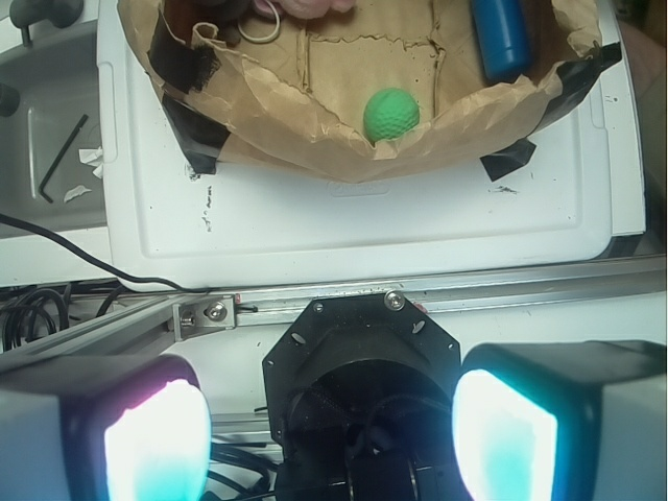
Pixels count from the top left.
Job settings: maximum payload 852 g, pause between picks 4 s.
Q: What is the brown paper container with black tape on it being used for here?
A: Holding several items
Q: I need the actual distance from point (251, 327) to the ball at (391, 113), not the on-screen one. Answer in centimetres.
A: Around 21 centimeters.
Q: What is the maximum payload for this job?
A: 852 g
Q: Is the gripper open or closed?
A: Open
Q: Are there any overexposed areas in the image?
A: Yes, the glowing areas at the lower left and lower right are washed out.
